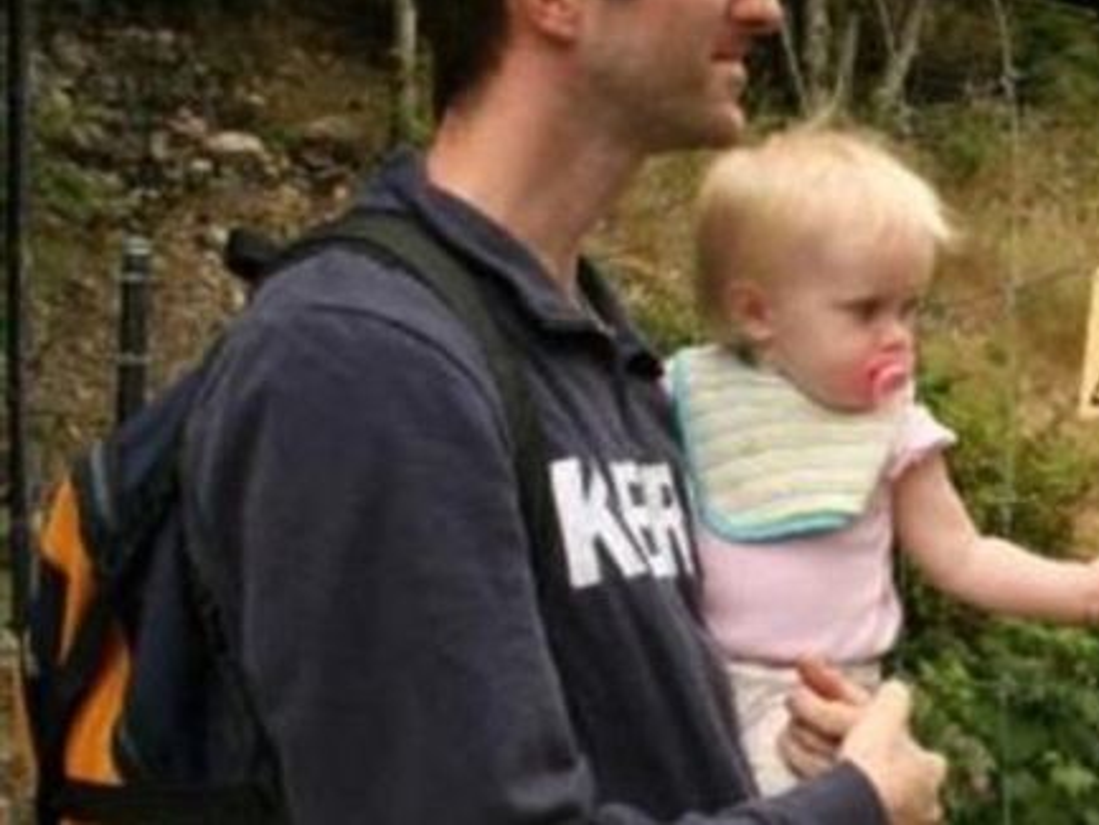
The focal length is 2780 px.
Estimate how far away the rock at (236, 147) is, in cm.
1360.9
